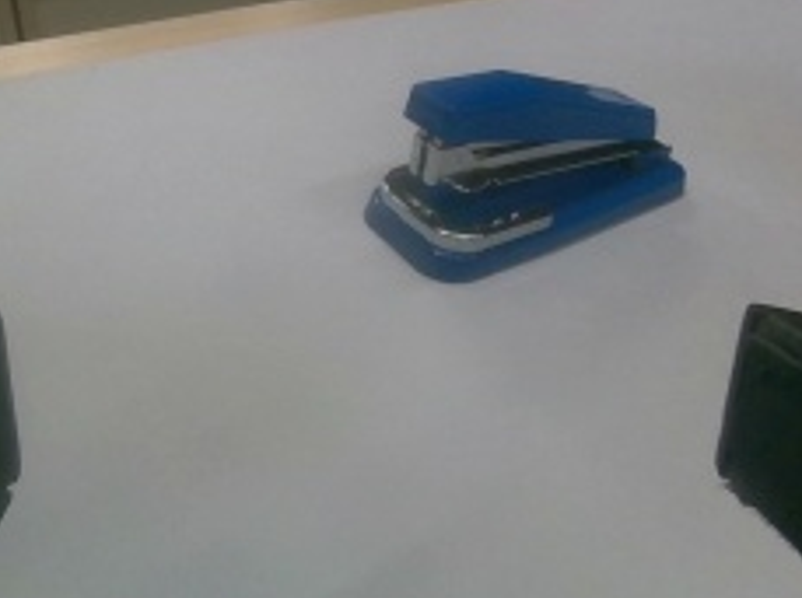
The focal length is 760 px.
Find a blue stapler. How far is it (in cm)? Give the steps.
Position in the image: (541, 159)
Edge pixels: (367, 212), (645, 105)
Apparent size = √((645 − 367)² + (212 − 105)²) = 298 px
Actual size ≈ 11.6 cm
Depth = focal length × actual size ÷ apparent size = 760 × 11.6 ÷ 298 = 29.6 cm
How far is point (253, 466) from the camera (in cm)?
20.4
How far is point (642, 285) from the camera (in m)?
0.272
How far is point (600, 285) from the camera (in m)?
0.271
